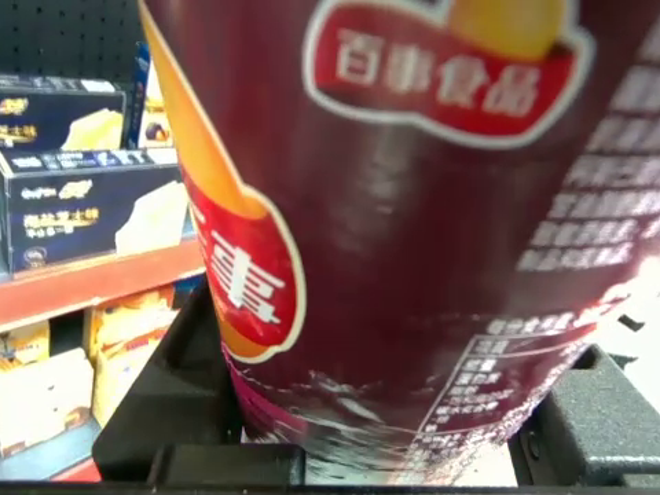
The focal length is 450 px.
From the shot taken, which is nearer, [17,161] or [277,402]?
[277,402]

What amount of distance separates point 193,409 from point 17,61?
614 mm

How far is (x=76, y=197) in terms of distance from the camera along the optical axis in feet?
1.24

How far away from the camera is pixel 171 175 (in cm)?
42.7

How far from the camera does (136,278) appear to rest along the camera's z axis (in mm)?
458

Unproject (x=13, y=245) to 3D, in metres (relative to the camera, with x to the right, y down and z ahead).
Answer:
(-0.258, -0.002, 0.366)

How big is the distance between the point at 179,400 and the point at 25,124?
48.3 centimetres

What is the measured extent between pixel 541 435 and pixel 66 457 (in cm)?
77.2

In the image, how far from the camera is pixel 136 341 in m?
0.65

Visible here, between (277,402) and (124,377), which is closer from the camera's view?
(277,402)

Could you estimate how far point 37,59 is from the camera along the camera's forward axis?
0.54m

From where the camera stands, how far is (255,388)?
7.3 cm

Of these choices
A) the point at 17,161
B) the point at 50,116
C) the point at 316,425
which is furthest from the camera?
the point at 50,116

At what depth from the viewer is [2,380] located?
1.871 feet

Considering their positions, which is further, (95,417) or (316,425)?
(95,417)

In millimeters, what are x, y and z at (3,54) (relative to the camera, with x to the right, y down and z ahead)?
(-372, -220, 512)

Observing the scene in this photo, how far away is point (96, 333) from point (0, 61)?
38.3cm

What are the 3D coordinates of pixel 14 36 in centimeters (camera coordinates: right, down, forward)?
(-35.8, -23.9, 50.9)

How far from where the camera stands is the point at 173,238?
1.558 ft

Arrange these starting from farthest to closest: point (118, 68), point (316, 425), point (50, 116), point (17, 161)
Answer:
point (118, 68), point (50, 116), point (17, 161), point (316, 425)

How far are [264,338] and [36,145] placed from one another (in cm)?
51.3

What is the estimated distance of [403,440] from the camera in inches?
2.77

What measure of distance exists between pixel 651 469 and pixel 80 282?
1.477ft
